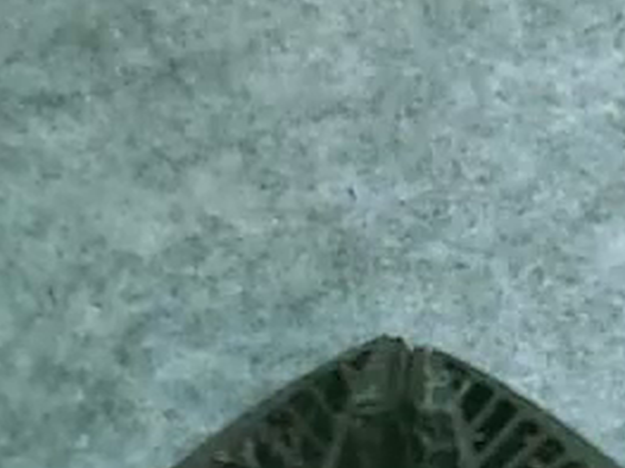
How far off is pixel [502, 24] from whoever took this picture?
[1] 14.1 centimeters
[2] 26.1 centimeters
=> 1
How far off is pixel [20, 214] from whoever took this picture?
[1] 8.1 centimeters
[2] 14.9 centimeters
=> 2
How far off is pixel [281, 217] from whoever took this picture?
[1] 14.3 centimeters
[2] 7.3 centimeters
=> 1
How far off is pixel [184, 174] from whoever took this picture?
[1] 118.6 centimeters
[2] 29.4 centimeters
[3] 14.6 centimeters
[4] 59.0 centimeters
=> 3
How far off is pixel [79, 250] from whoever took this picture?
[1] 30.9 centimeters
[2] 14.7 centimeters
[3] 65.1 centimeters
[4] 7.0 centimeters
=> 2
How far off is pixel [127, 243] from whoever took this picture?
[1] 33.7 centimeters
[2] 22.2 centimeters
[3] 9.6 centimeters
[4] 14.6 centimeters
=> 4
